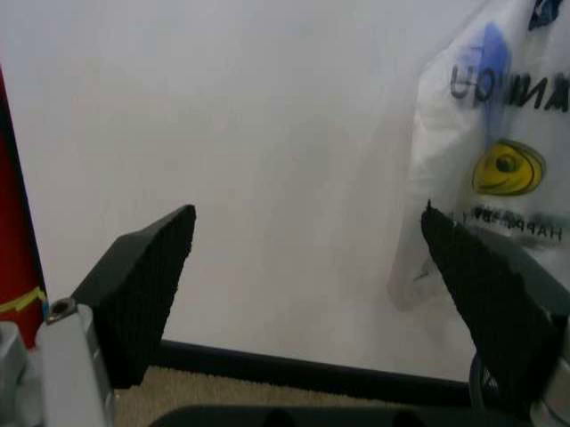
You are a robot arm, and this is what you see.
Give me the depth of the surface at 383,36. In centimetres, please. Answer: It's roughly 40.5 centimetres from the lens.
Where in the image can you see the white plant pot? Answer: I can't find the white plant pot in this picture.
